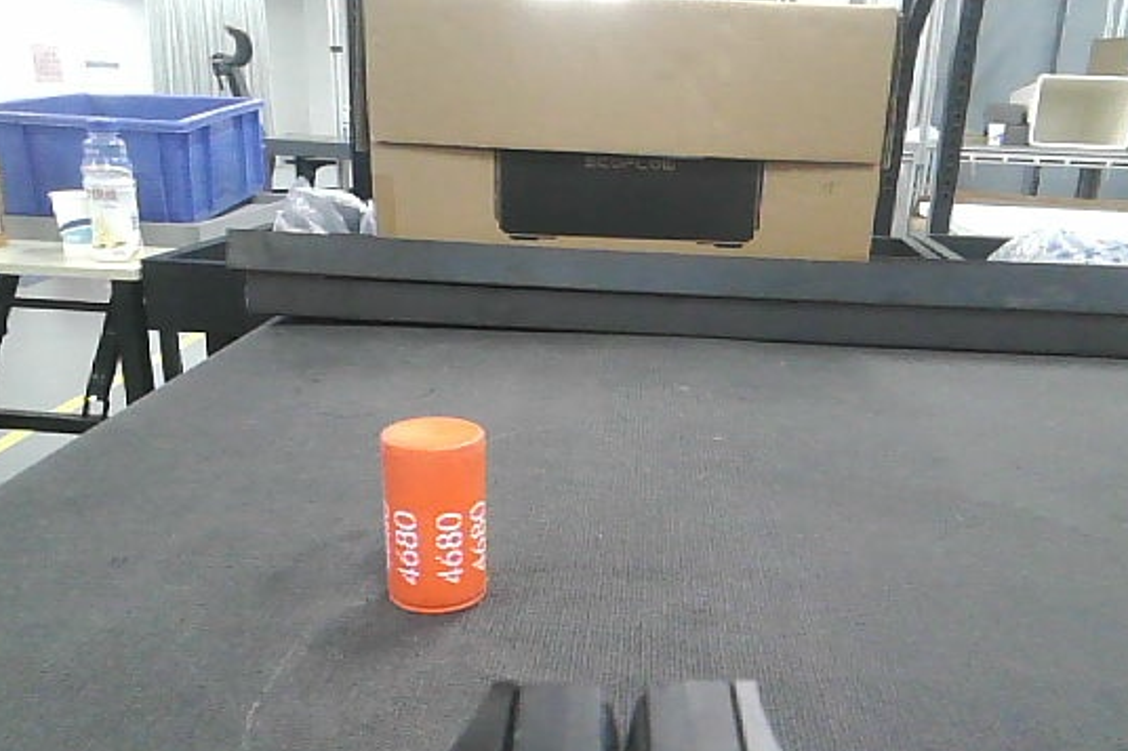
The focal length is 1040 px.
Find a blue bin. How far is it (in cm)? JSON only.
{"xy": [182, 160], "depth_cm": 151.4}
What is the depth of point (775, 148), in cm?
92.7
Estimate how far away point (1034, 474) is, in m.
0.661
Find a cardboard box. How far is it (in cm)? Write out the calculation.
Position in the image: (626, 123)
Endpoints: (370, 111), (885, 134)
Size in the image = √((885 - 370)² + (134 - 111)²) = 516 px
Actual size ≈ 46.5 cm
Distance from the camera = focal length · actual size / size in the image = 1040 · 46.5 / 516 = 93.7 cm
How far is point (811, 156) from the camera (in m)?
0.929
